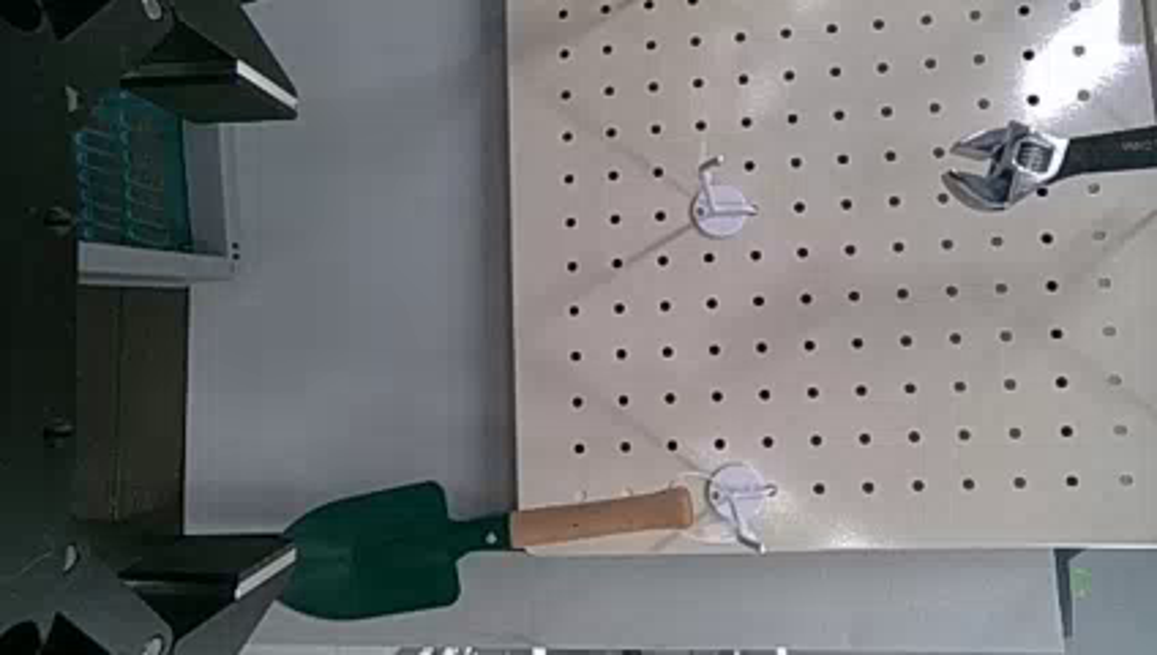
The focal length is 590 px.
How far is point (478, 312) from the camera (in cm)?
41.6
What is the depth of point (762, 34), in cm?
38.1
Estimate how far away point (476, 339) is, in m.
0.415
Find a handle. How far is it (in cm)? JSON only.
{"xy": [579, 522], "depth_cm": 28.7}
